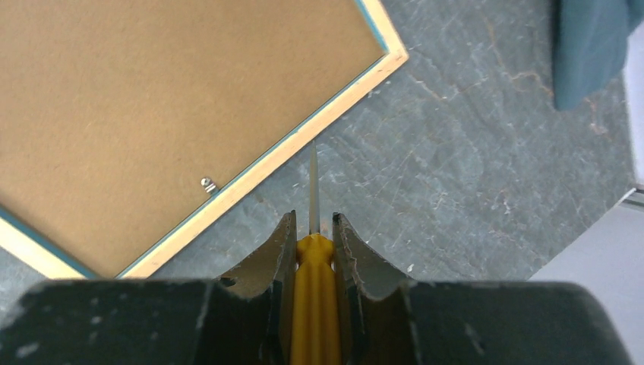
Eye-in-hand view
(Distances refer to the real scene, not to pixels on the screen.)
Operator: Measure how far pixel 40,135 and pixel 424,158 are from each other. Roughly is fine. Answer in a sentence.
Robot: That's roughly 328 millimetres.
Operator: Tell me which of pixel 424,158 and pixel 601,236 sits nearer to the lens. Answer in a sentence.
Robot: That would be pixel 424,158.
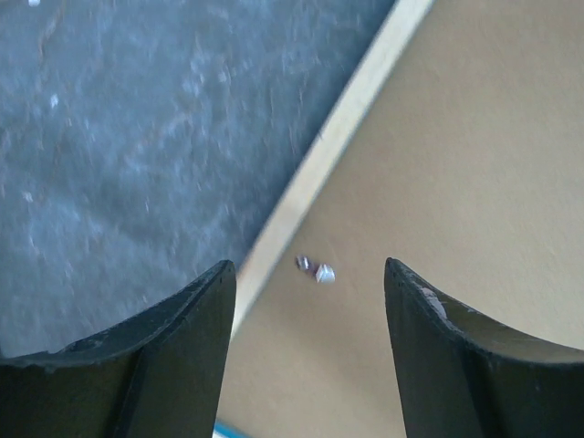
Operator: Measure how far pixel 460,286 and pixel 165,51 are from each other. Roughly is fine. Answer in a sentence.
Robot: That's roughly 207 millimetres.
Operator: Tell me which of pixel 577,101 and pixel 328,408 sits nearer to the lens. Answer in a sentence.
Robot: That would be pixel 577,101.
